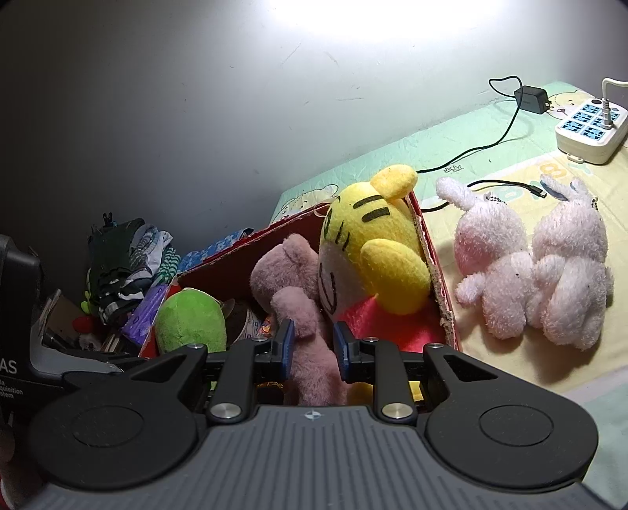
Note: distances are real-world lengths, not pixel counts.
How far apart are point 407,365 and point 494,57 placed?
66.2cm

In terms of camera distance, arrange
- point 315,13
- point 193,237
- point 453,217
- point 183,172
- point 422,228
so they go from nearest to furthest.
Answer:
point 422,228 → point 453,217 → point 315,13 → point 183,172 → point 193,237

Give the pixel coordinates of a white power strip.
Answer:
(588, 129)

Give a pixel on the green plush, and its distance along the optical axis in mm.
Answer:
(188, 317), 259 mm

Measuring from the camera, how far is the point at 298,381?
0.174m

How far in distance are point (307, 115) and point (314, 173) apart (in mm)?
145

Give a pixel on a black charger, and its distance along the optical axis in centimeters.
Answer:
(529, 98), 37.6 centimeters

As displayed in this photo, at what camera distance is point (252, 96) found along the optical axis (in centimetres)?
56.5

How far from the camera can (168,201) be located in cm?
77.5

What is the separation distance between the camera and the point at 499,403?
5.1 centimetres

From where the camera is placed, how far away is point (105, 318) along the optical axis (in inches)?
25.49

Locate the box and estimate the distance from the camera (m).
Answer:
[435, 275], 0.144 m

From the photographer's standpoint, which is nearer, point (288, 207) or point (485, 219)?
point (485, 219)

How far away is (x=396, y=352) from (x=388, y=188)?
0.382 feet

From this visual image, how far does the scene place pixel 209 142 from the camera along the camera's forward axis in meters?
0.647

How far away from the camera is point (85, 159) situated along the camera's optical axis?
688 millimetres

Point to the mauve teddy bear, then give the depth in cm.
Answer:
(282, 266), 22.3 cm

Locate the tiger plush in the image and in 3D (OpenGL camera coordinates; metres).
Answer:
[372,243], at (0.030, 0.005, -0.150)

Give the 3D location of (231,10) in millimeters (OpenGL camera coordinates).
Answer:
(-170, 501, -427)

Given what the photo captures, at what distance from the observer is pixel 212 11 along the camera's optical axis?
428 mm

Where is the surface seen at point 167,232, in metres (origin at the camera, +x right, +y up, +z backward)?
(-0.424, 0.062, -0.773)

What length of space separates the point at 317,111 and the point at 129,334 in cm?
62.9

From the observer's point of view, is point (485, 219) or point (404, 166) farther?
point (485, 219)
